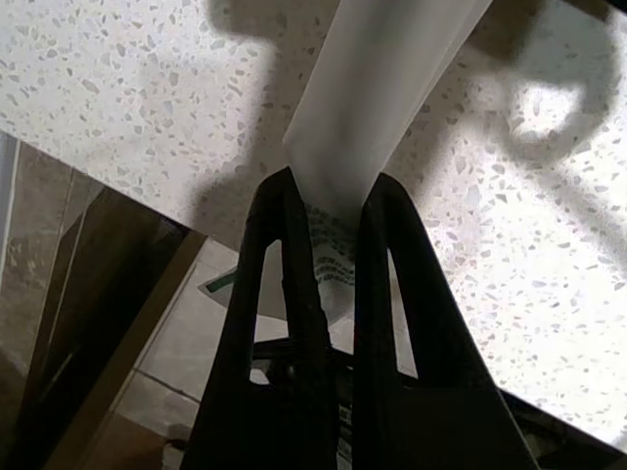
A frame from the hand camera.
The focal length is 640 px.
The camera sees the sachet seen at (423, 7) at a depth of 11 centimetres.
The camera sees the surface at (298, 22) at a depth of 20 centimetres.
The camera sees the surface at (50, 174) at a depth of 61 centimetres.
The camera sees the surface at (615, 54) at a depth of 19 centimetres.
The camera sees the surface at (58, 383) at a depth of 108 centimetres.
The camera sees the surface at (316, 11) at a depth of 20 centimetres.
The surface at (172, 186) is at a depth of 26 centimetres.
